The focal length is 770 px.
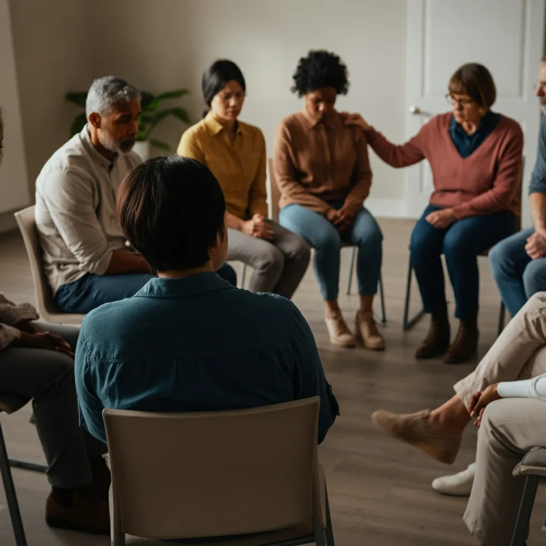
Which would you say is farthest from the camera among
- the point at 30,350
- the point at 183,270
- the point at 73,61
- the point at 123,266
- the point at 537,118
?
the point at 73,61

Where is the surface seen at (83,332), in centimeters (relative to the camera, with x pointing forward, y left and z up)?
(137, 34, -11)

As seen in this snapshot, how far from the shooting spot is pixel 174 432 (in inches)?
50.5

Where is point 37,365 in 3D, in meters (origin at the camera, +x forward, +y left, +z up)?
(2.06, 0.63, -0.25)

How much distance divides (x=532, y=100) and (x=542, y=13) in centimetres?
56

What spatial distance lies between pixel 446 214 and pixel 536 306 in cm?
139

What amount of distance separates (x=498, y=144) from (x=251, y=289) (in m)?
1.26

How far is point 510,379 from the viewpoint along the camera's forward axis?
6.77ft

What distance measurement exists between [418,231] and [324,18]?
2.92m

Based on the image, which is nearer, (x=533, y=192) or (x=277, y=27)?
(x=533, y=192)

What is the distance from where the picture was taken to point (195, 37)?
6.24 meters

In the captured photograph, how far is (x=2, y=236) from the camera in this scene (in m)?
5.59

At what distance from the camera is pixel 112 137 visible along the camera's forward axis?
8.99ft

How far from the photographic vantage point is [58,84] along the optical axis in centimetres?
620

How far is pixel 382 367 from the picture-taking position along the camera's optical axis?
10.7 ft

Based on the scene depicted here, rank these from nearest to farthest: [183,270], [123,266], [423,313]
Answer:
[183,270] → [123,266] → [423,313]

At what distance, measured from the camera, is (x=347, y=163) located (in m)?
3.69

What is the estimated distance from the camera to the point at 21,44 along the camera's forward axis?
5738 millimetres

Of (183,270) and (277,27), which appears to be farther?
(277,27)

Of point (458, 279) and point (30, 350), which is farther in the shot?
point (458, 279)

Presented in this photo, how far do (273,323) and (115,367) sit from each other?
283mm

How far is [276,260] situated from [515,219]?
1.10m

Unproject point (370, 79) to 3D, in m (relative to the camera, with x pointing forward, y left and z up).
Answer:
(5.83, -0.74, 1.46)
